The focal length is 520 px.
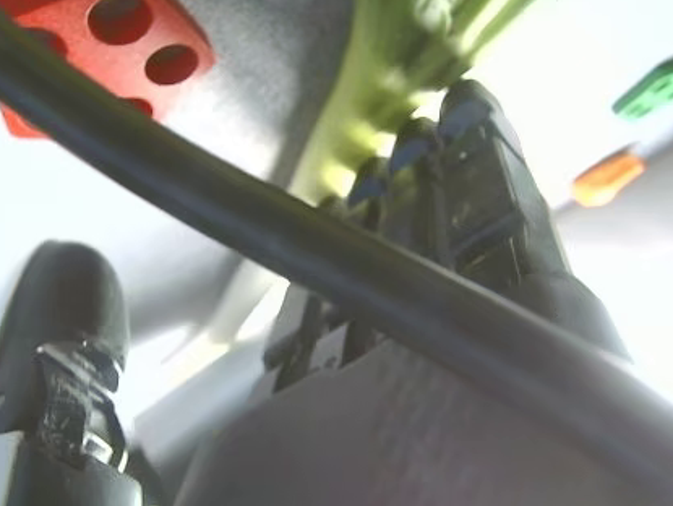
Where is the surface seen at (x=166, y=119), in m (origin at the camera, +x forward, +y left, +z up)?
(0.153, 0.050, 0.040)

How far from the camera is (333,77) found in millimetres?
169

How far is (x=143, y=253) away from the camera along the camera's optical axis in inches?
8.78

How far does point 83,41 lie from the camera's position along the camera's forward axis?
107 millimetres

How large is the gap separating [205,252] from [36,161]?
0.365 ft

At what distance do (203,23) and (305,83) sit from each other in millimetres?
45

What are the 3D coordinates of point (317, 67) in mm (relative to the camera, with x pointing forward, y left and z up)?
(162, 6, 57)

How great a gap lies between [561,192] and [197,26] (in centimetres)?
41.1

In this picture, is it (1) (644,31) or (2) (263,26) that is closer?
(2) (263,26)

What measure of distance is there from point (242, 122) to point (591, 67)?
0.578 ft

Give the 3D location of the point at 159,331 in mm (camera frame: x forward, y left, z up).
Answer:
(324, 112, -50)

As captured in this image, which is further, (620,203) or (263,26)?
(620,203)

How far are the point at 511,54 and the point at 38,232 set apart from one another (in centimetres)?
18.6

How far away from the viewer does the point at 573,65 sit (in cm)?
24.4

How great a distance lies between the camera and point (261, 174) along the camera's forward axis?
20.4 centimetres

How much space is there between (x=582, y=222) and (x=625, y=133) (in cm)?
17.1

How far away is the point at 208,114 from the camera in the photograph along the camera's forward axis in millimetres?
160

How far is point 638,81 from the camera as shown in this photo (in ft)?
0.993

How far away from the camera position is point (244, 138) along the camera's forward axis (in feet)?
0.591

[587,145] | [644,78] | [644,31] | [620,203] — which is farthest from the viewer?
[620,203]

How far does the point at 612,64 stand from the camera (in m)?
0.263

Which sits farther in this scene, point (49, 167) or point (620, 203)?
point (620, 203)

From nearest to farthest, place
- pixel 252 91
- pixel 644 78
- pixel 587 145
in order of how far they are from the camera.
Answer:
pixel 252 91
pixel 644 78
pixel 587 145
